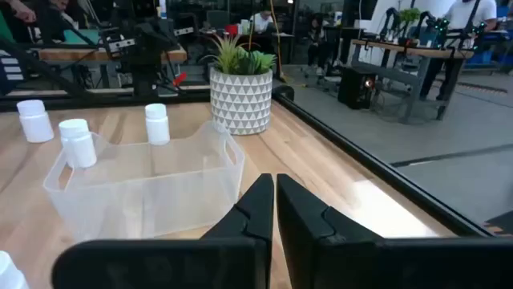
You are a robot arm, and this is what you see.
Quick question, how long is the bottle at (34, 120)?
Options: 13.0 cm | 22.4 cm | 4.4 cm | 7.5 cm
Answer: 7.5 cm
